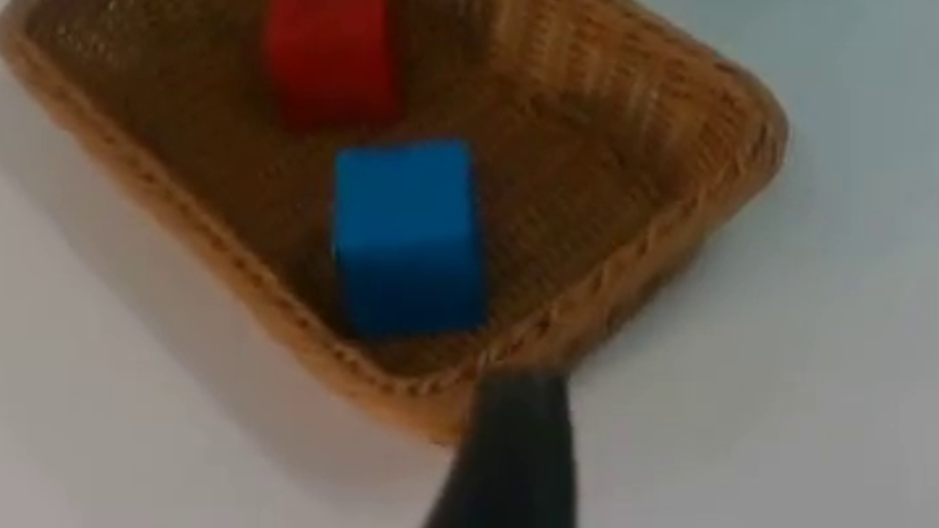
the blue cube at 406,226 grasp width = 4.9cm.
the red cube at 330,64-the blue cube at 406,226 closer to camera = The blue cube.
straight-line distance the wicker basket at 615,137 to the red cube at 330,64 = 11.7cm.
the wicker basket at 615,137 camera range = 63.9cm.
